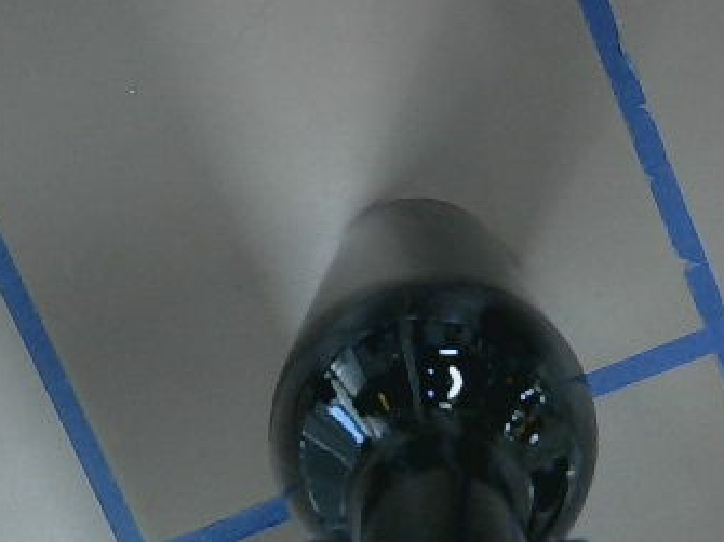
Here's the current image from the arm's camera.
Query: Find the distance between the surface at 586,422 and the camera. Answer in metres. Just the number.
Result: 0.213
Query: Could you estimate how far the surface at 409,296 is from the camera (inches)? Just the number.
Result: 8.5
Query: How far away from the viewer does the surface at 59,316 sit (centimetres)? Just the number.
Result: 38.5
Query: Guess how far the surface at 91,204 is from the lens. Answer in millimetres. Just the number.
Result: 377
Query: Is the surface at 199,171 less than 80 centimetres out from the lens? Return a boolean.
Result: true
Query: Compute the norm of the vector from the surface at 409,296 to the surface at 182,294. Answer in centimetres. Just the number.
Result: 18.3
